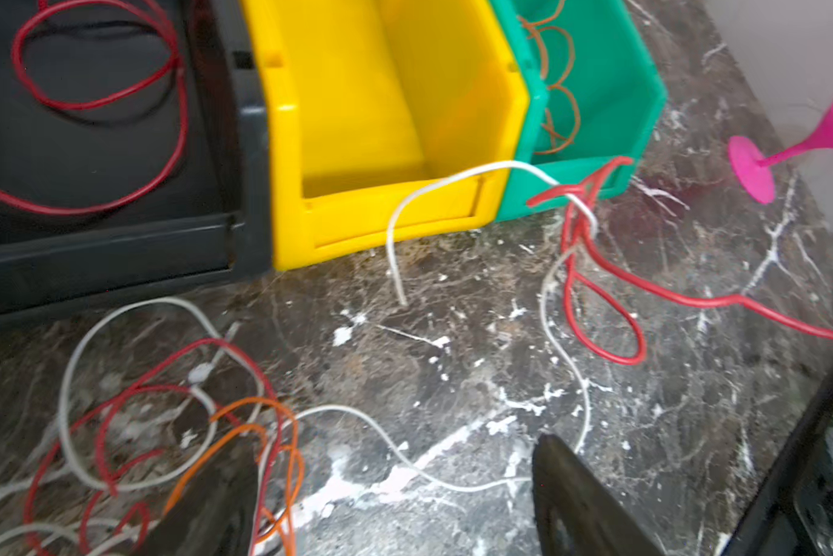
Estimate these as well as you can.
(1) Does the part of the green bin at x=615, y=85 lie within pixel columns width / 2 to width? Answer in JSON.
Solution: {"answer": "yes"}
(2) Suppose the image were accidentally flipped top-to-bottom. On which side of centre would the green bin at x=615, y=85 then be, left or right? Answer in JSON.
Solution: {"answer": "right"}
